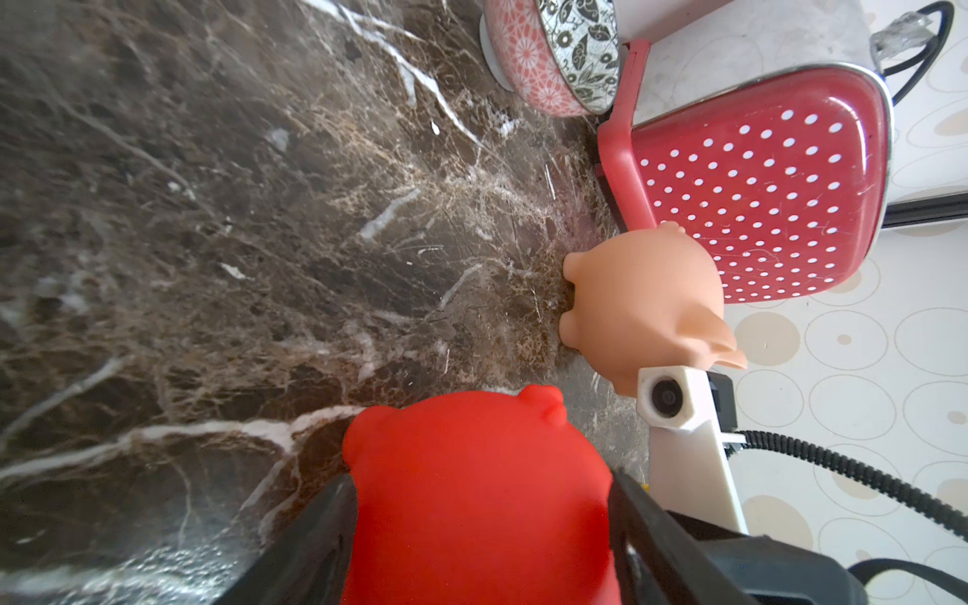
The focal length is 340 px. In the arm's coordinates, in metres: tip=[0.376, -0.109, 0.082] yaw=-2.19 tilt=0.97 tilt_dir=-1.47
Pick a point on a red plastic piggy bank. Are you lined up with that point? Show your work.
Red plastic piggy bank: at (482, 480)
Going straight down, the gripper lands at: (479, 494)
Error right in the picture ~ -0.004 m
Error up in the picture ~ 0.006 m
Picture right, in the arm's axes = (cos(yaw), sin(yaw)) = (cos(-2.19), sin(-2.19)) = (-0.580, -0.814)
Picture up, in the arm's axes = (-sin(yaw), cos(yaw)) = (0.814, -0.580)
Move = error right * picture right + error up * picture up = -0.004 * (-0.580, -0.814) + 0.006 * (0.814, -0.580) = (0.007, 0.000) m
New position = tip + move = (0.376, -0.109) + (0.007, 0.000) = (0.383, -0.109) m
Length of the move = sqrt(0.007**2 + 0.000**2) = 0.007 m
Lined up (within 0.02 m)? 0.007 < 0.02, so yes
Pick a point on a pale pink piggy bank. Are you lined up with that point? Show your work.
Pale pink piggy bank: at (643, 318)
Going straight down, the gripper lands at: (479, 494)
Error right in the picture ~ 0.164 m
Error up in the picture ~ 0.053 m
Picture right, in the arm's axes = (cos(yaw), sin(yaw)) = (cos(-2.19), sin(-2.19)) = (-0.580, -0.814)
Picture up, in the arm's axes = (-sin(yaw), cos(yaw)) = (0.814, -0.580)
Move = error right * picture right + error up * picture up = 0.164 * (-0.580, -0.814) + 0.053 * (0.814, -0.580) = (-0.052, -0.164) m
New position = tip + move = (0.376, -0.109) + (-0.052, -0.164) = (0.324, -0.273) m
Length of the move = sqrt((-0.052)**2 + (-0.164)**2) = 0.172 m
Lined up (within 0.02 m)? 0.172 >= 0.02, so no
